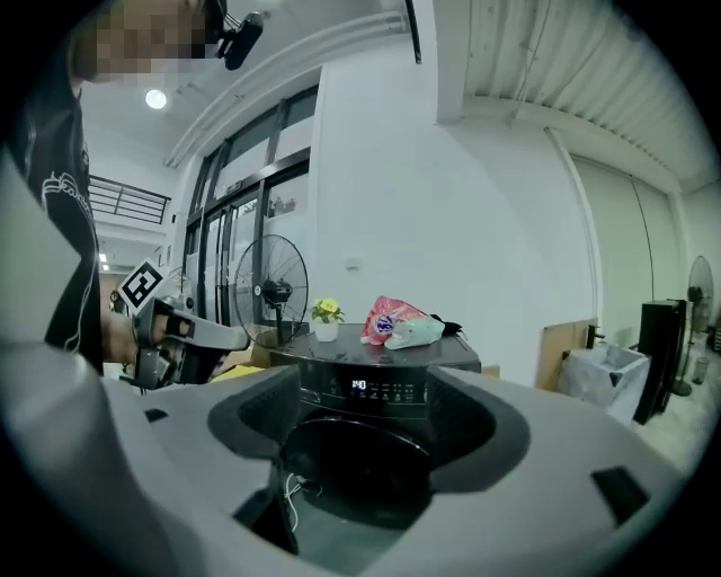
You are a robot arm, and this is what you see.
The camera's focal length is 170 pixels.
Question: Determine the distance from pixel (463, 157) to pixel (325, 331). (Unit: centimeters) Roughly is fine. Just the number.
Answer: 151

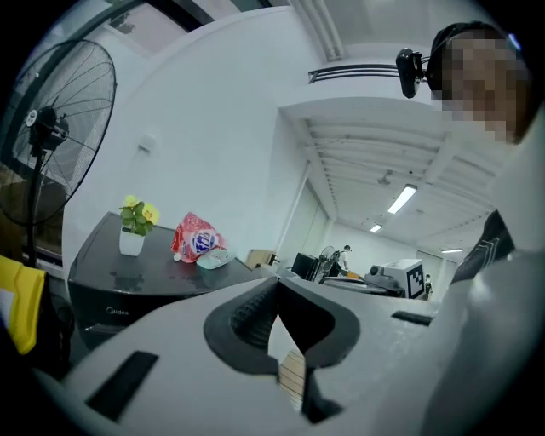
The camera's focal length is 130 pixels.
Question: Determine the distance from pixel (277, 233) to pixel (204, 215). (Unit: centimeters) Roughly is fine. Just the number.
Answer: 121

